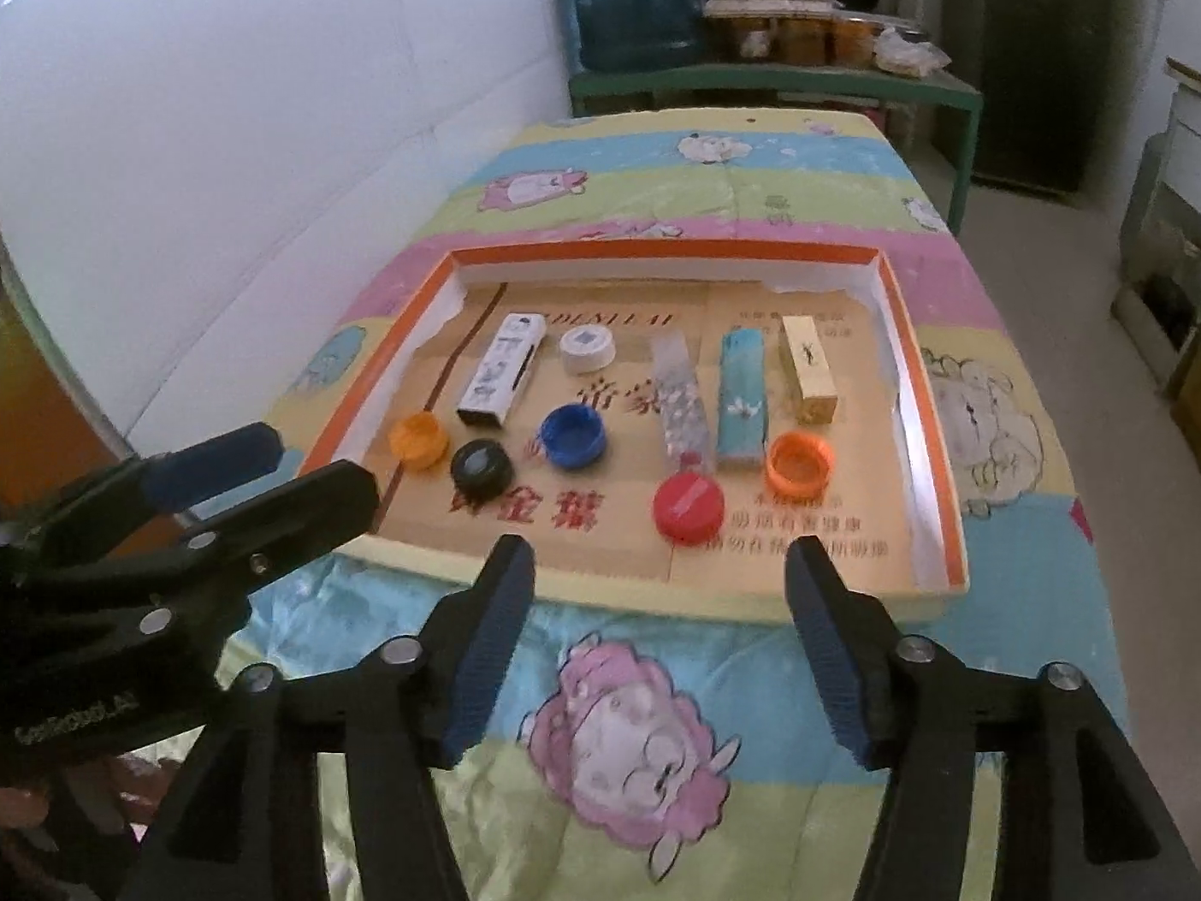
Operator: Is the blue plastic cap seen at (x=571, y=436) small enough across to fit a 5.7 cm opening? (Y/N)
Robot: Y.
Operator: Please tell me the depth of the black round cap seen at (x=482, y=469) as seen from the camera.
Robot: 23.4 cm.
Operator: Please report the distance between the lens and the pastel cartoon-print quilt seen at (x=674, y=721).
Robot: 16.4 cm.
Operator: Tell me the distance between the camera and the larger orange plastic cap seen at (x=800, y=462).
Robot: 23.1 cm.
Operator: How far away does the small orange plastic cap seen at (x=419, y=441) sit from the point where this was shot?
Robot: 25.1 cm.
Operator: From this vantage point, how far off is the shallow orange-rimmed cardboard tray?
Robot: 29.2 cm.
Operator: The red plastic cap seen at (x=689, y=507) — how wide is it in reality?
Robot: 3.0 cm.
